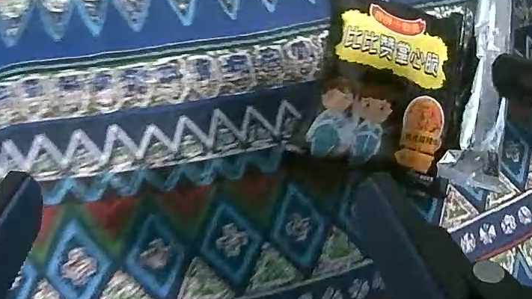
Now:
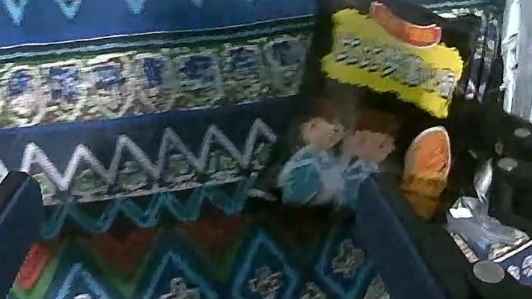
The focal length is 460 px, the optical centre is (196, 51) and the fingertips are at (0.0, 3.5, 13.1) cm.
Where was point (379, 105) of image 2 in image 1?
[378, 79]
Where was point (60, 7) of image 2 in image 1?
[129, 24]
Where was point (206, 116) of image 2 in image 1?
[245, 100]
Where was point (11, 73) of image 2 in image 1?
[95, 74]
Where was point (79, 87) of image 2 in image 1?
[148, 82]
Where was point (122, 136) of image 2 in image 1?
[182, 116]
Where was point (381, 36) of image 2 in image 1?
[378, 28]
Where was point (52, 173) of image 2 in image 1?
[130, 146]
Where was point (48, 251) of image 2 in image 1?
[128, 205]
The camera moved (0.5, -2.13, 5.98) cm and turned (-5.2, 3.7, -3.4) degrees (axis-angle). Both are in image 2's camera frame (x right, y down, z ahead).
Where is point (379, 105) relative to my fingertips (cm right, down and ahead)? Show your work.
Same point in image 1: (378, 79)
Lens distortion: noticeable, but triangulation still works here
Corrected for the turn = (378, 79) rotated by (5.2, -3.7, 3.4) degrees = (343, 47)
Shift in y = 47 - 105 = -58 px
Pixels from centre = 47 - 51 = -4 px
Depth = (focal length · move down - pixels from centre · move ahead) / shift = (460 · (-2.13) - (-4) · 5.98) / (-58) = (-979.8 - (-23.92)) / (-58) = -955.88 / (-58) = 16.5 cm
Right of the camera ≈ 7.0 cm
Down from the camera ≈ 2.1 cm
Offset = (right, down, depth) - fingertips = (7.0, 2.1, 16.5) - (0.0, 3.5, 13.1) = (7.0, -1.4, 3.4) cm
If I closed now, would that point be between the fingertips? no
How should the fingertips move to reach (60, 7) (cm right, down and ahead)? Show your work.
Same point in image 1: (129, 24)
Lens distortion: too large to triangulate
Estimated depth ≈ 18.0 cm
Right of the camera ≈ -5.5 cm
Down from the camera ≈ -1.8 cm
Offset = (right, down, depth) - fingertips = (-5.5, -1.8, 18.0) - (0.0, 3.5, 13.1) = (-5.5, -5.3, 4.9) cm
If I closed now, would that point be between the fingertips? no
